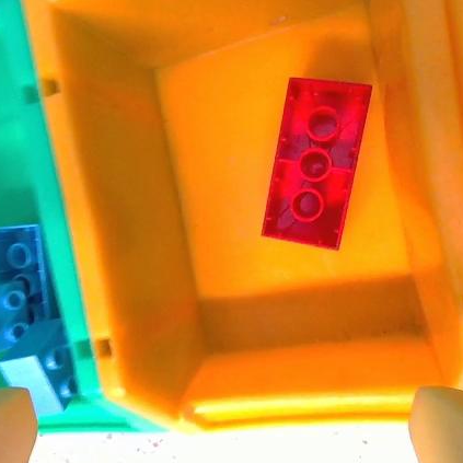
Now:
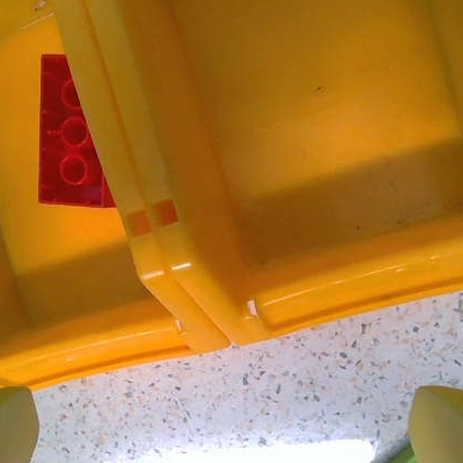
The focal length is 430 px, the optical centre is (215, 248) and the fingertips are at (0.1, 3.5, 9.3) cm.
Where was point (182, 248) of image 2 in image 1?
out of view
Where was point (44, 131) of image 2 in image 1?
[279, 160]
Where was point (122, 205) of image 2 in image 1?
out of view
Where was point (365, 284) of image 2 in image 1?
out of view
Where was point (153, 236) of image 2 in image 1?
out of view
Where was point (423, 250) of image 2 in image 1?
out of view
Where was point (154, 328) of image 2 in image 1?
[407, 394]
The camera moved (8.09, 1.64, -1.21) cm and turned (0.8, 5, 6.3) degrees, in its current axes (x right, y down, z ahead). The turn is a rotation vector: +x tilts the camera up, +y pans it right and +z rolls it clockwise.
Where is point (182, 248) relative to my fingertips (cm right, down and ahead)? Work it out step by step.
Same point in image 1: out of view, so can't triangulate
Depth ≈ 12.4 cm
Right of the camera = (x - centre x) · depth / focal length = (182 - 215) · 12.4 / 430 = -1.0 cm
Down from the camera = (y - centre y) · depth / focal length = (248 - 248) · 12.4 / 430 = 0.0 cm
From the fingertips = (right, down, depth) - fingertips = (-1.0, 0.0, 12.4) - (0.1, 3.5, 9.3) = (-1.1, -3.5, 3.1) cm
If I closed now, would that point be between the fingertips? no
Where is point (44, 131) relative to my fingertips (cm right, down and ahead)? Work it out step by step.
Same point in image 1: (279, 160)
Lens distortion: small
Corrected for the turn = (279, 160) rotated by (-0.8, -5, -6.3) degrees = (231, 163)
Parallax in x = 231 - 44 = 187 px
Pixels from centre = 231 - 215 = 16 px
Depth = (focal length · move right - pixels from centre · move ahead) / parallax = (430 · 8.09 - 16 · (-1.21)) / 187 = (3478.7 - (-19.36)) / 187 = 3498.06 / 187 = 18.7 cm
Right of the camera = (x - centre x) · depth / focal length = (44 - 215) · 18.7 / 430 = -7.4 cm
Down from the camera = (y - centre y) · depth / focal length = (131 - 248) · 18.7 / 430 = -5.1 cm
From the fingertips = (right, down, depth) - fingertips = (-7.4, -5.1, 18.7) - (0.1, 3.5, 9.3) = (-7.5, -8.6, 9.4) cm
If I closed now, would that point be between the fingertips? no
